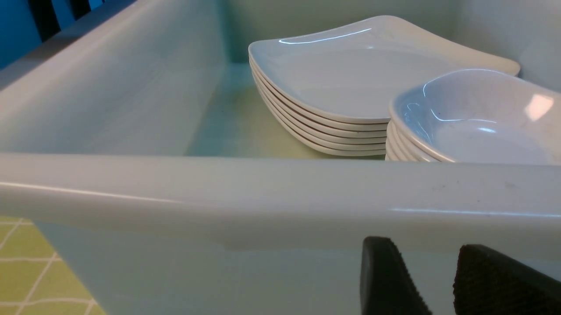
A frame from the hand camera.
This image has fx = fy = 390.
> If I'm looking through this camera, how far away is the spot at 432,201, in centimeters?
12.3 cm
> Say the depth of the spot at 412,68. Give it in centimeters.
44.7 cm
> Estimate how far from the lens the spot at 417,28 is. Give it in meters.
0.490 m
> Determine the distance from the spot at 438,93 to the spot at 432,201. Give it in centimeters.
18.4 cm
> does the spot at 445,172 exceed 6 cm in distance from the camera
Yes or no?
yes
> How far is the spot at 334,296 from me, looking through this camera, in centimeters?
17.5 cm
